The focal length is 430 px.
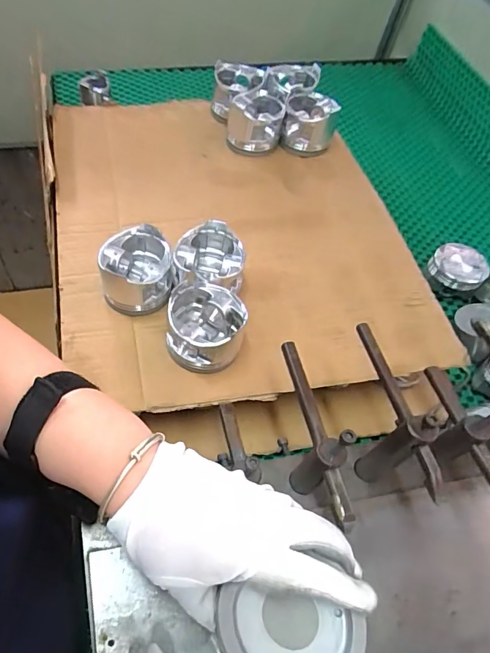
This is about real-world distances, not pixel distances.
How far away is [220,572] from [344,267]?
1.526ft

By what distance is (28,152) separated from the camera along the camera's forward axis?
99.9 centimetres

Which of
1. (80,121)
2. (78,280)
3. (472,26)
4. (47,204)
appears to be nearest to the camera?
(78,280)

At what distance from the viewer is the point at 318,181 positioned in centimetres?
72.4

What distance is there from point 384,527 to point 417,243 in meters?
0.611

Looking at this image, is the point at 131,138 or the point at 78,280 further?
the point at 131,138

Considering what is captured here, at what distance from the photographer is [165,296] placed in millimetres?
522

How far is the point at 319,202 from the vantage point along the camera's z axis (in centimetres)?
68.4

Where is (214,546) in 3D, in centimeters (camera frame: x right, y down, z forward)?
(-1.8, 12.4, 22.5)

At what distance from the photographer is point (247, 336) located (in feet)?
1.760

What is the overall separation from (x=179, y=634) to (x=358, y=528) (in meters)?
0.158

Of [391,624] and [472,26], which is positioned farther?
[472,26]

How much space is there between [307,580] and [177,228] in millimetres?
512

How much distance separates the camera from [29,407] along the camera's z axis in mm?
254

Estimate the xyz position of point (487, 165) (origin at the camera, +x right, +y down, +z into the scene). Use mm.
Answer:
(475, -312, 1013)

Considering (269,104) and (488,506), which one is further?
(269,104)

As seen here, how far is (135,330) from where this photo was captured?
493mm

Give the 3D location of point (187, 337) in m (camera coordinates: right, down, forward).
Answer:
(-0.065, 0.015, 0.444)

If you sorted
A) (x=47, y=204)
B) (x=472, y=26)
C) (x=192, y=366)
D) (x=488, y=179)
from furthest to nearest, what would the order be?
(x=472, y=26)
(x=488, y=179)
(x=47, y=204)
(x=192, y=366)

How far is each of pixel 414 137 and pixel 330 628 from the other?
102.2 centimetres

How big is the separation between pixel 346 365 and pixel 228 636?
34.4 centimetres

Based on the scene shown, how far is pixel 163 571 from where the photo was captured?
227 mm

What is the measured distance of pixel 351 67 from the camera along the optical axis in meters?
1.165
